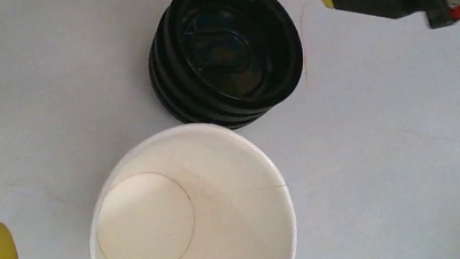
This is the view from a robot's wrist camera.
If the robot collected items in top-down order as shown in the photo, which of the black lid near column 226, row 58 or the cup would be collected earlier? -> the black lid
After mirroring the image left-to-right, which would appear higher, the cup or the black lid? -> the black lid
